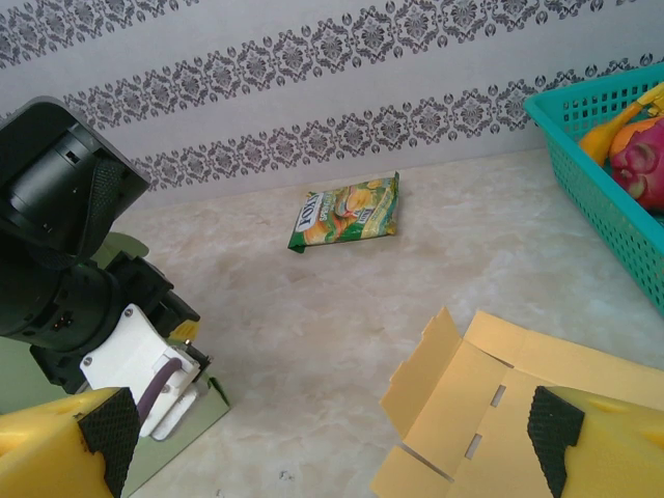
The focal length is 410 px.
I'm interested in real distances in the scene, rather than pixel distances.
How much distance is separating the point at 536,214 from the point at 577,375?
9.05 inches

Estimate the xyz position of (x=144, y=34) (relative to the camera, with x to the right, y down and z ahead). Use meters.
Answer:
(-0.284, -0.331, 0.612)

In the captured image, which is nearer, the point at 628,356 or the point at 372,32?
the point at 628,356

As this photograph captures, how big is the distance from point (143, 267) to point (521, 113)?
0.531m

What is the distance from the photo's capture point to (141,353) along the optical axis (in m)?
0.255

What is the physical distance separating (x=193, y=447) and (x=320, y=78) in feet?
1.654

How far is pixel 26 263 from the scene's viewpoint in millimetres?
215

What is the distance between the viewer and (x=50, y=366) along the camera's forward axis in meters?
0.281

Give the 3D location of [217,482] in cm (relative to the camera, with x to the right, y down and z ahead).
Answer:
(-9.0, 18.1, 31.8)

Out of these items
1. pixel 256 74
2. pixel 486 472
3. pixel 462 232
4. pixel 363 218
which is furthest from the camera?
pixel 256 74

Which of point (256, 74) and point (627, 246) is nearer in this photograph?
point (627, 246)

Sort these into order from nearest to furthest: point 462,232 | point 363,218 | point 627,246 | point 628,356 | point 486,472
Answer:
1. point 486,472
2. point 628,356
3. point 627,246
4. point 462,232
5. point 363,218

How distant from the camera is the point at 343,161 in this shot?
2.210 ft

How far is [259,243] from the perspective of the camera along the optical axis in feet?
1.956

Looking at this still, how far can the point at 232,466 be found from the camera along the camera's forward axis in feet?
1.070

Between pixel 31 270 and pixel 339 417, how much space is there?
0.792 ft

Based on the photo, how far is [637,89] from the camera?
46.4 cm

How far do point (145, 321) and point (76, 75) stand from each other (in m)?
0.617

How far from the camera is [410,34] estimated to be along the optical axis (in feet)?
1.774

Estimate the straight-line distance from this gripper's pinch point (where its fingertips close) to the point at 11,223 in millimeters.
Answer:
194

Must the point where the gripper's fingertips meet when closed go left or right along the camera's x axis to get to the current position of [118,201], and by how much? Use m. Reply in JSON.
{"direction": "left", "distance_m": 0.118}

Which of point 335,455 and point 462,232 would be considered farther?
point 462,232

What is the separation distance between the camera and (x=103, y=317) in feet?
0.850

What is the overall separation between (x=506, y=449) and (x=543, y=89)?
1.566ft

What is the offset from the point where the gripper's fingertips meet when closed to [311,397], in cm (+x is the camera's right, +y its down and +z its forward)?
(-1.9, 9.2, 26.6)

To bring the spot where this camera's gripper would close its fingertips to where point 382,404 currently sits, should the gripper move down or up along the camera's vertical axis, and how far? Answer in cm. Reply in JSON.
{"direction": "down", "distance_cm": 6.6}

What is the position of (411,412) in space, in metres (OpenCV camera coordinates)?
(0.058, 0.116, 0.297)
